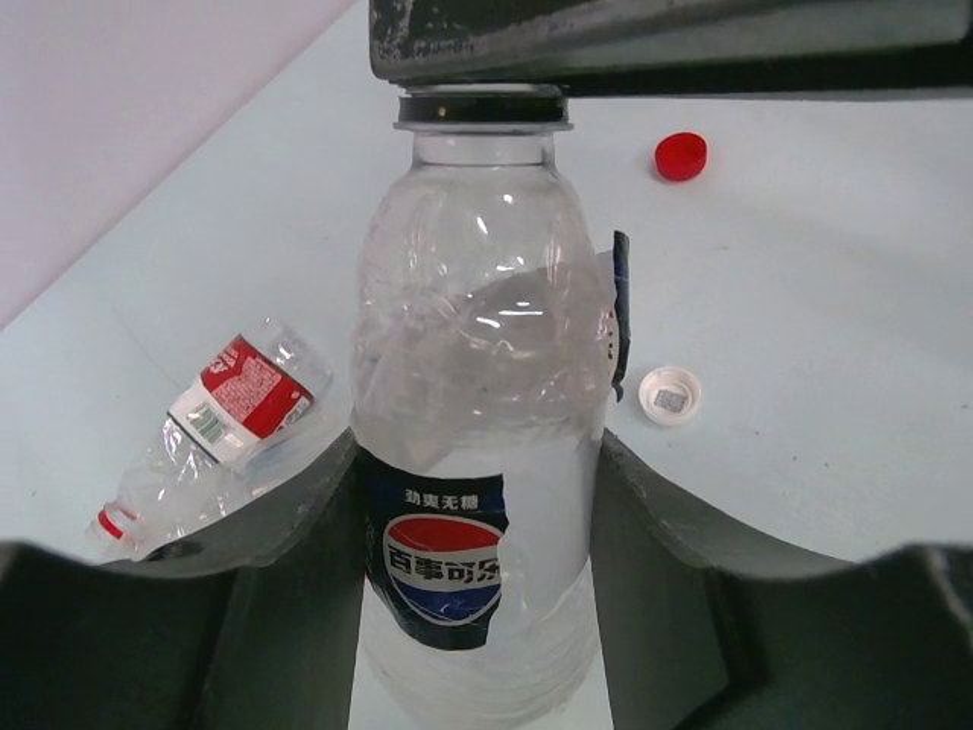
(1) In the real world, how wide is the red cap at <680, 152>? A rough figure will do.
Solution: Somewhere near 3 centimeters.
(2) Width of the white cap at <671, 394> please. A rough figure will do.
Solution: About 3 centimeters.
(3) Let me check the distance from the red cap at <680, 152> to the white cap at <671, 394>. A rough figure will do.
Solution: roughly 16 centimeters
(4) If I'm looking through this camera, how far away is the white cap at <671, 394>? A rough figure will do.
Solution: 31 centimeters or so.
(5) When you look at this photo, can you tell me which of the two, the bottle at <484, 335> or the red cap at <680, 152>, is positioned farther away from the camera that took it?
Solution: I think the red cap.
